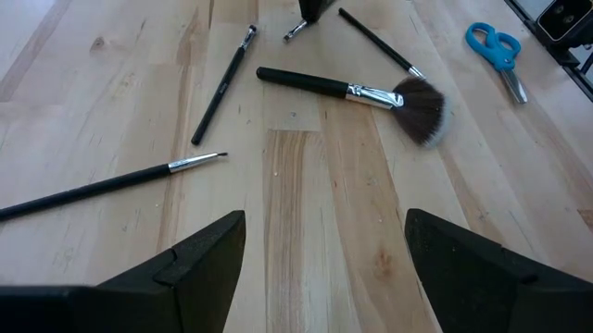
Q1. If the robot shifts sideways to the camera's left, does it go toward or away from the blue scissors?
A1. away from

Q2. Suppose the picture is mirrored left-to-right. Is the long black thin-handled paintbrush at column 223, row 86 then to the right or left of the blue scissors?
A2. right

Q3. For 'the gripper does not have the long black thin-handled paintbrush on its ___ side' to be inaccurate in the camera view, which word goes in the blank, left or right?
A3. left

